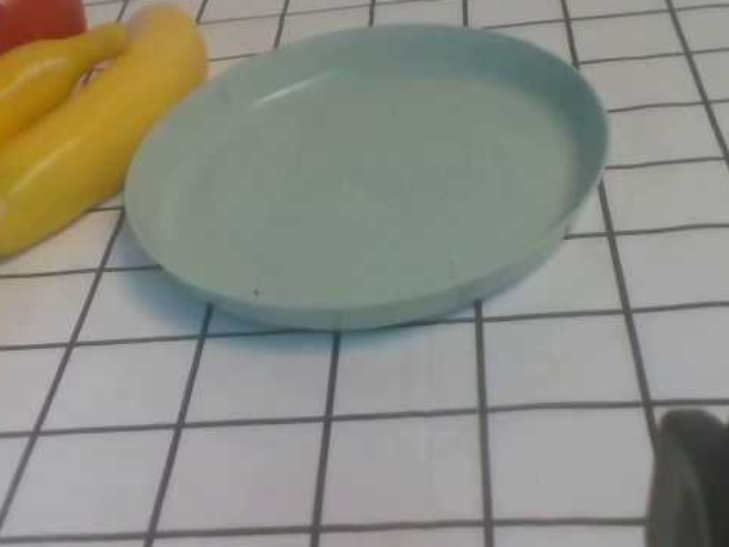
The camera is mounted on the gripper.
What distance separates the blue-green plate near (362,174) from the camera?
about 37.7 centimetres
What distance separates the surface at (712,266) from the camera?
about 31.8 centimetres
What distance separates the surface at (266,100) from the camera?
about 42.3 centimetres
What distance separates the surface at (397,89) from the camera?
about 42.0 centimetres
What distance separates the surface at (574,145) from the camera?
about 36.6 centimetres
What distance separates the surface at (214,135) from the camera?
about 40.6 centimetres
